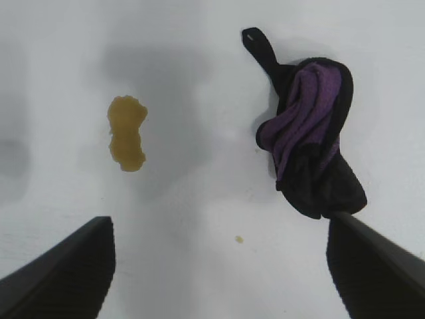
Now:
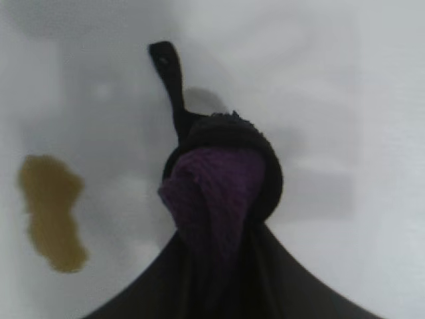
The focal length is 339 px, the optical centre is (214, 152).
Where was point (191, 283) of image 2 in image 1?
on the gripper
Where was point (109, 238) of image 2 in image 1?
[160, 146]
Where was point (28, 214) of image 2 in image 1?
[112, 135]
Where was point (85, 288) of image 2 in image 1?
[143, 181]
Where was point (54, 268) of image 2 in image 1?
[122, 169]
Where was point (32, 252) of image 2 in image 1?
[112, 159]
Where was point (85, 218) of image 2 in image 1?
[146, 135]
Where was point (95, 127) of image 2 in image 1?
[156, 77]
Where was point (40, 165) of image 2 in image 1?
[122, 102]
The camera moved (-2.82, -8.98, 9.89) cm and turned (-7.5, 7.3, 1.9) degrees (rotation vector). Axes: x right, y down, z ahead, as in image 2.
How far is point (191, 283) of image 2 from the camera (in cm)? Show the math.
In image 1: it moves with the camera, so can't triangulate
Estimated depth: about 8.2 cm
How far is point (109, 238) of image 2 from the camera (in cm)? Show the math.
In image 1: (160, 146)
Lens distortion: small
With the camera's turn undone = (160, 146) rotated by (7.5, -7.3, -1.9) degrees = (113, 103)
Shift in y = 103 - 238 = -135 px
Pixels from centre = 103 - 152 = -49 px
Depth = (focal length * move down - pixels from centre * move ahead) / shift = (339 * (-8.98) - (-49) * 9.89) / (-135) = (-3044.22 - (-484.61)) / (-135) = -2559.61 / (-135) = 19.0 cm
